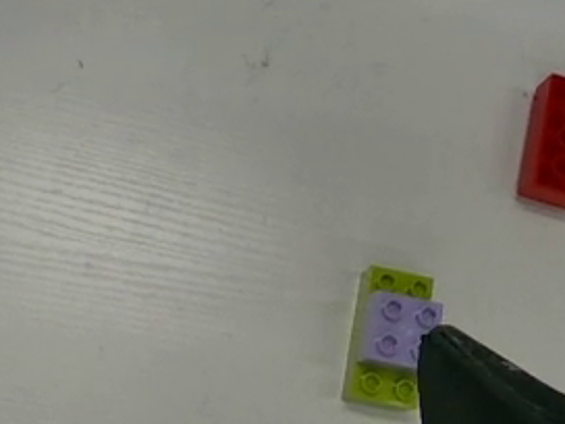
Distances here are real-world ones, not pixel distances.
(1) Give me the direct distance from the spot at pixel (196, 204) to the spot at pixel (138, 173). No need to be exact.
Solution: 3 centimetres
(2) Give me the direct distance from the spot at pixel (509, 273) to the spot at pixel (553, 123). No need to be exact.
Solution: 8 centimetres
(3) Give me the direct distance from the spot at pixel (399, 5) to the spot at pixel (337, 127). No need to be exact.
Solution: 8 centimetres
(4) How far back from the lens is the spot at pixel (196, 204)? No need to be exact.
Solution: 40 centimetres
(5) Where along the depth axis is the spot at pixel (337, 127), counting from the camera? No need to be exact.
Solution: 43 centimetres
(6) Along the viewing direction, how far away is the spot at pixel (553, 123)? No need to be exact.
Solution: 43 centimetres
